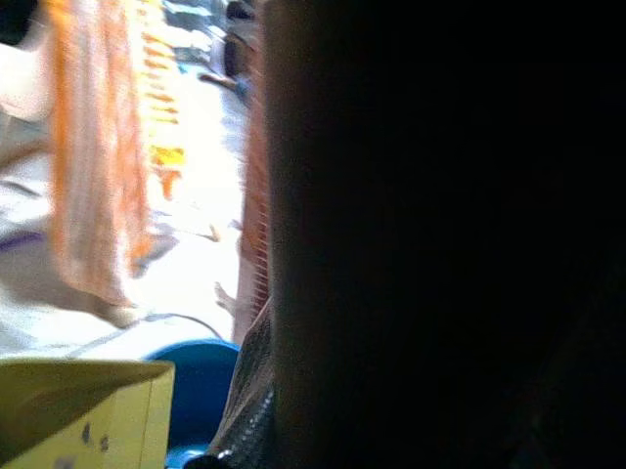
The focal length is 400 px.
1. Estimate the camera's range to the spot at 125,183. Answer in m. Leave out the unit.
1.063
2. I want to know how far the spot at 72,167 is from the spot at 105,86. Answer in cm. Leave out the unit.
23.6
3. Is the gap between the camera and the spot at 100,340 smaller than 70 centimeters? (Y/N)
N
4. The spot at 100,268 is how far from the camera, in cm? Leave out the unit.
110.8
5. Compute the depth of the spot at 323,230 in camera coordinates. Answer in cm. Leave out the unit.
5.7
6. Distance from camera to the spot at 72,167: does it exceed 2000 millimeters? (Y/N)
N
